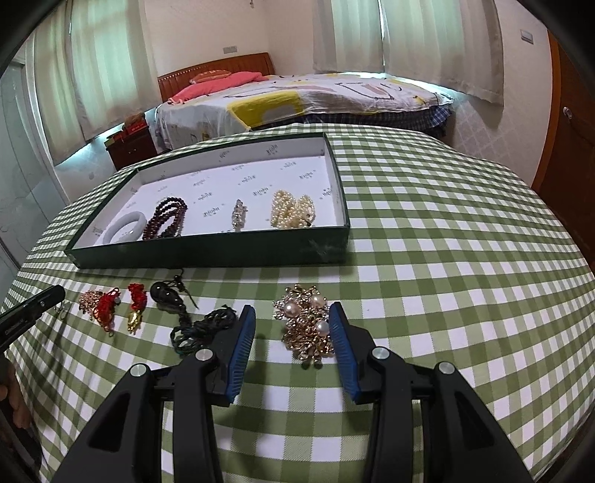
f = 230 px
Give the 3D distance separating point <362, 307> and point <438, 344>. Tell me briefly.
5.7 centimeters

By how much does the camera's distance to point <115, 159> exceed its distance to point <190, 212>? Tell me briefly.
by 126.5 centimeters

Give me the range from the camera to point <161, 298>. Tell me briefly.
14.9 centimeters or so.

